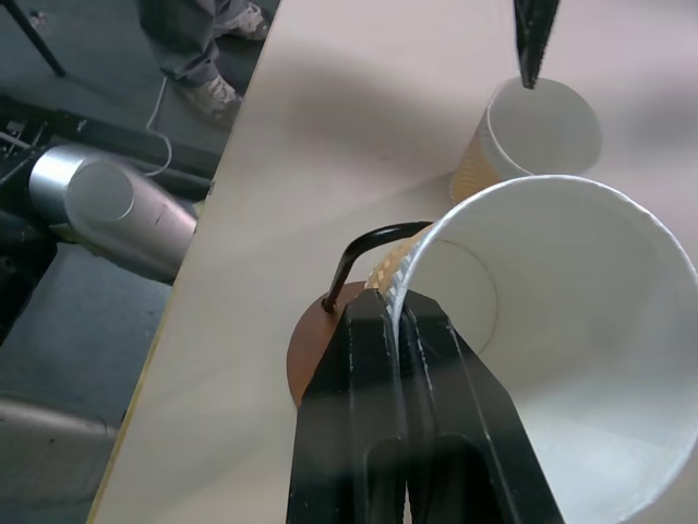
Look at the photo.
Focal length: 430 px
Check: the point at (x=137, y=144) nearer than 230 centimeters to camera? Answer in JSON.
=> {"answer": true}
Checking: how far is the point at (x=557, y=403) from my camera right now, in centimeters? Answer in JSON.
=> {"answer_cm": 12.0}
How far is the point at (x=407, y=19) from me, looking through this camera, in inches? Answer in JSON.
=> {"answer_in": 14.8}
